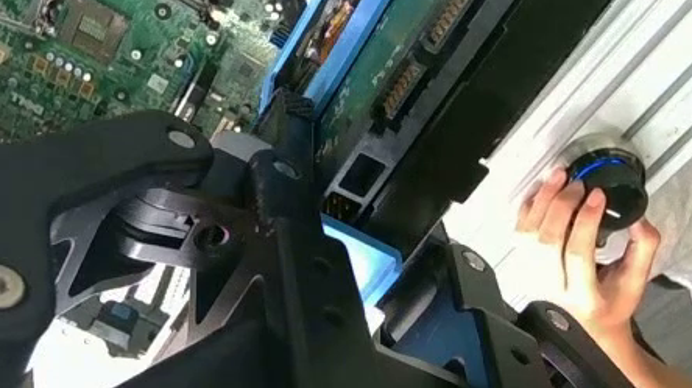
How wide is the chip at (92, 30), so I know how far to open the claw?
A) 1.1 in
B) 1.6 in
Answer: B
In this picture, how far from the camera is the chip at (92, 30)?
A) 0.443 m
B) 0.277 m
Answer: A
